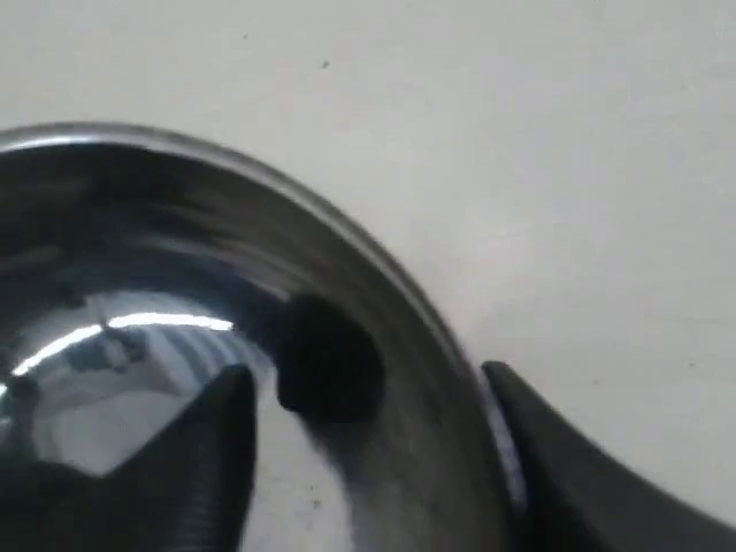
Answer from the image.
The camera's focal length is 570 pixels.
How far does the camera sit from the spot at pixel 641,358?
0.126 m
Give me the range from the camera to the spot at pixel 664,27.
0.130 m
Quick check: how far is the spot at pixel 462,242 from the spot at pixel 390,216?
0.019 m
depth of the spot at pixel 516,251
0.133 m
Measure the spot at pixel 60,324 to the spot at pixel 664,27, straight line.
0.149 m
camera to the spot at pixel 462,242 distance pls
0.136 m
